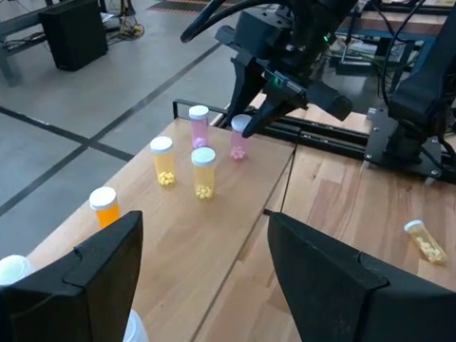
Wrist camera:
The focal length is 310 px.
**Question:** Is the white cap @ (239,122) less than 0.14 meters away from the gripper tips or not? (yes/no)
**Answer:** No.

